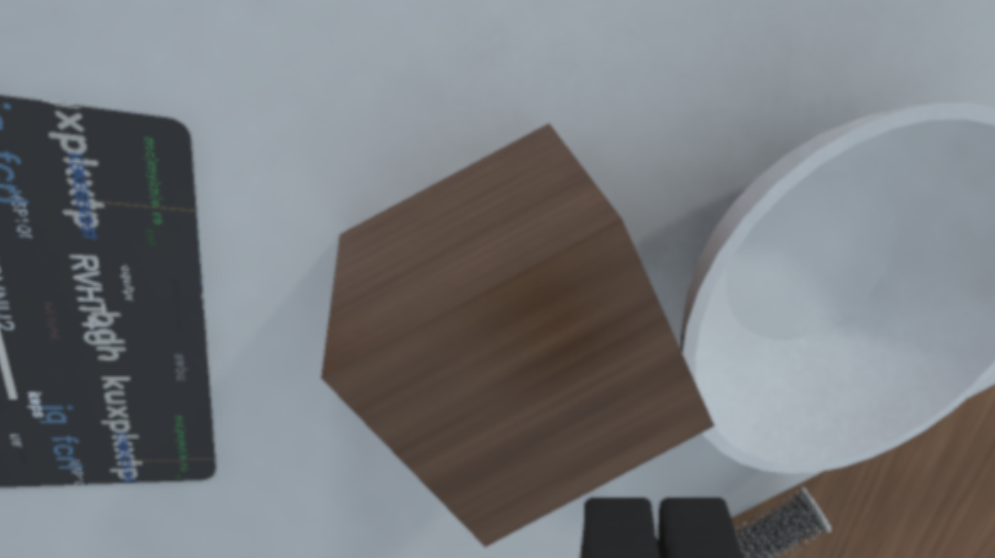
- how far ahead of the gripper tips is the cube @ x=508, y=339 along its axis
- 1.3 cm
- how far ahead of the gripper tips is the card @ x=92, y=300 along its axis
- 4.1 cm
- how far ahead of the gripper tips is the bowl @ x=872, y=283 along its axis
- 8.8 cm
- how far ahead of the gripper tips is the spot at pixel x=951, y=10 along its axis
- 8.1 cm
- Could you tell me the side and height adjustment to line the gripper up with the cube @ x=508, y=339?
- 2.1 cm to the left, 2.5 cm up
